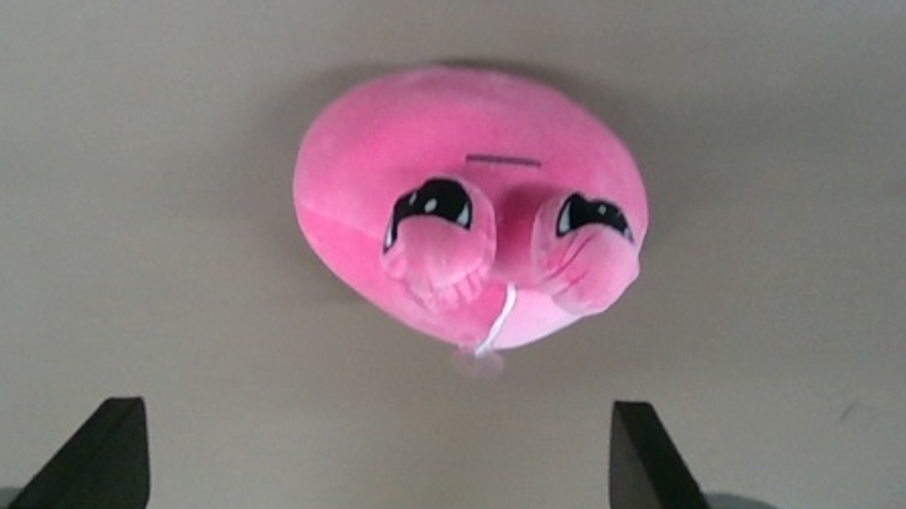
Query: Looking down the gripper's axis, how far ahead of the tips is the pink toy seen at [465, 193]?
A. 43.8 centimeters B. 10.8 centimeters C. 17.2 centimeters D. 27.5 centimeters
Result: C. 17.2 centimeters
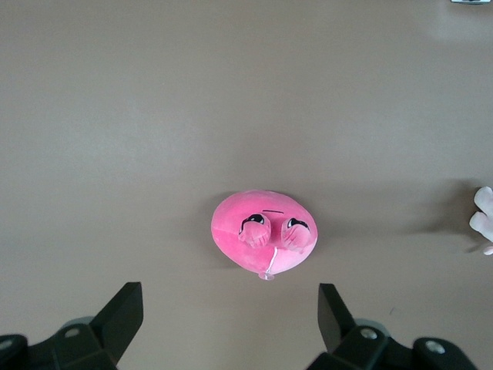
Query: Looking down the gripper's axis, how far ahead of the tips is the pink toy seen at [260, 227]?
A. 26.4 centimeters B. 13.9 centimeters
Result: A. 26.4 centimeters
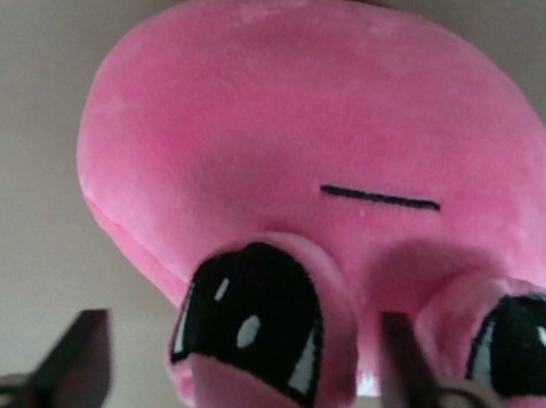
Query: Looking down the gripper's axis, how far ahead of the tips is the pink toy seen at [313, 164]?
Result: 1.6 centimeters
